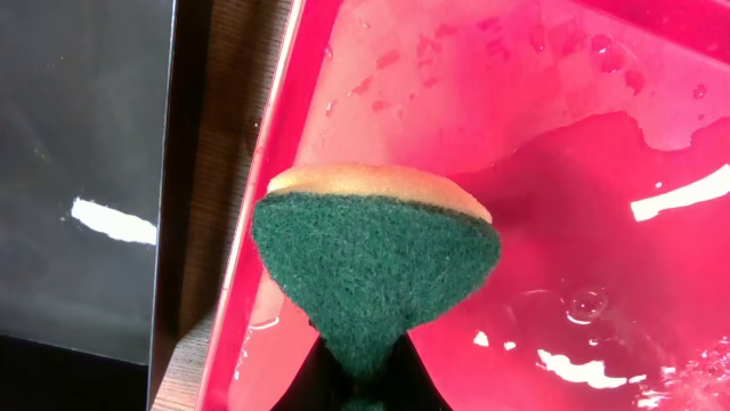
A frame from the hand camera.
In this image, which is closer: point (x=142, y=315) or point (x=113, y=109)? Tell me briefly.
Point (x=142, y=315) and point (x=113, y=109) differ in depth, and the closer of them is point (x=113, y=109).
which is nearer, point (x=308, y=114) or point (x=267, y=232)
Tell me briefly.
Checking point (x=308, y=114) against point (x=267, y=232), the one with less depth is point (x=267, y=232).
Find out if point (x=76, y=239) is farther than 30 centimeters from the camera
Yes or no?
No.
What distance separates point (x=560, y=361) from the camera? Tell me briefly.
Along the camera's viewing axis, point (x=560, y=361) is 19.5 centimeters out.
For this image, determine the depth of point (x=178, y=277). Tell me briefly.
The range from the camera to point (x=178, y=277) is 17.0 centimeters.
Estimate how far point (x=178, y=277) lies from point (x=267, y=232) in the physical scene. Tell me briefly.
Going straight from point (x=267, y=232) to point (x=178, y=277) covers 11.8 centimeters.
